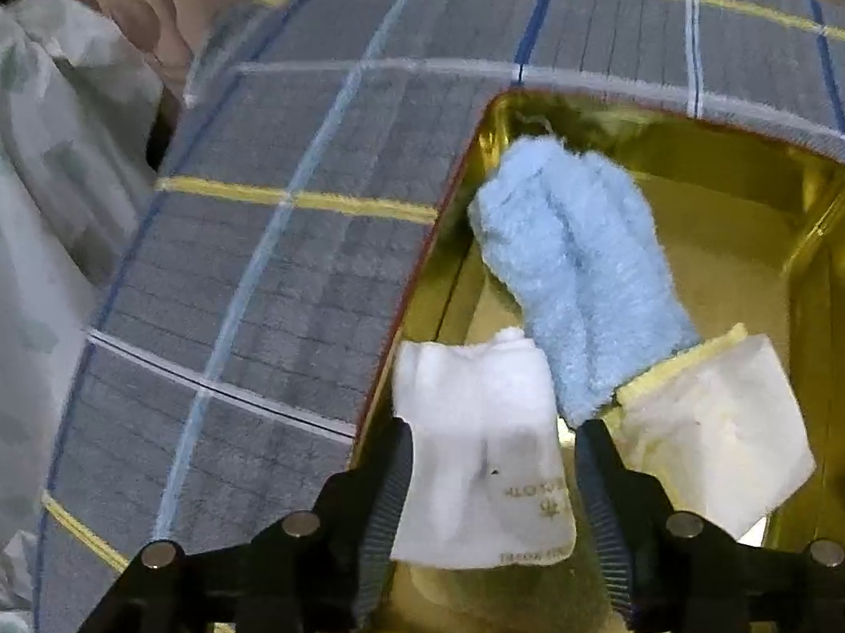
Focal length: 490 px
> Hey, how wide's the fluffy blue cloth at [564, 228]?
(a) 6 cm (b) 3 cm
(a) 6 cm
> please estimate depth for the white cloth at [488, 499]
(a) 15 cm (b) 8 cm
(a) 15 cm
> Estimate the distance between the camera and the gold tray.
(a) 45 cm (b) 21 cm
(b) 21 cm
